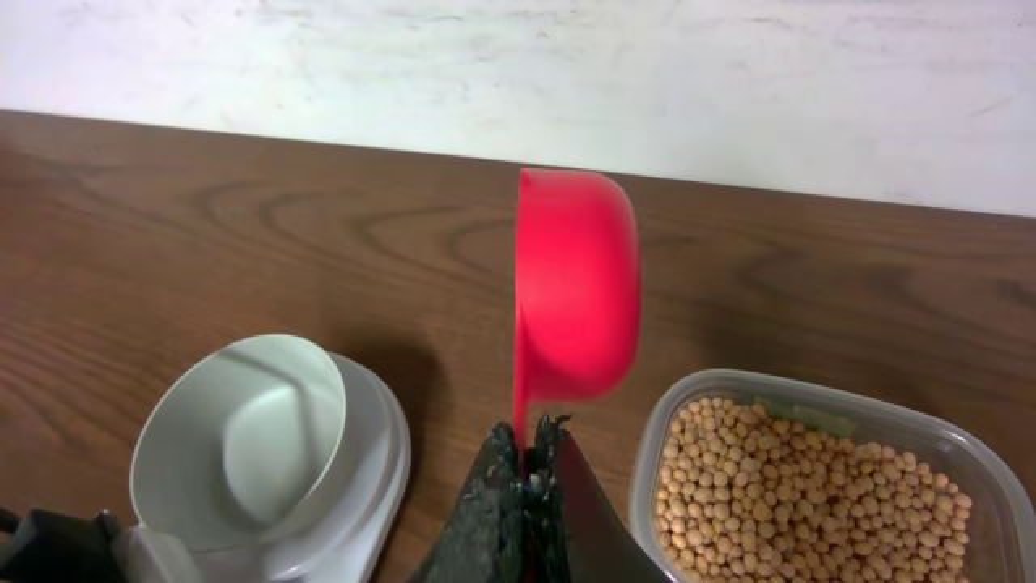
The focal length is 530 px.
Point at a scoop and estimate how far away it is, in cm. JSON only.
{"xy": [577, 253], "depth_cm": 9.7}
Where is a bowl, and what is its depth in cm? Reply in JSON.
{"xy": [886, 423], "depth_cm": 25.7}
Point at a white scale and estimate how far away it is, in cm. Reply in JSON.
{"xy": [329, 553], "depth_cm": 29.0}
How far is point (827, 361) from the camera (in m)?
0.346
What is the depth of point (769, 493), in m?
0.250
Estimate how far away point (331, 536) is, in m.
0.289
